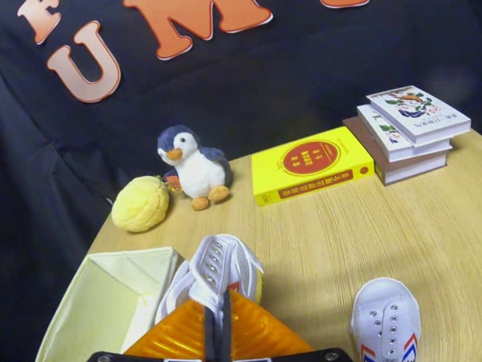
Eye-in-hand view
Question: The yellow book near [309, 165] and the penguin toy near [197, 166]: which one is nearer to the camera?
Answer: yellow book

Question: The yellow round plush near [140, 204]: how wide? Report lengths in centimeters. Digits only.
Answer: 14.8

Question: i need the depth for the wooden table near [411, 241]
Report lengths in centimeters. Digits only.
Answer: 29.9

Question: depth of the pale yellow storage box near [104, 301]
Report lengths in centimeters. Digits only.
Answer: 36.3

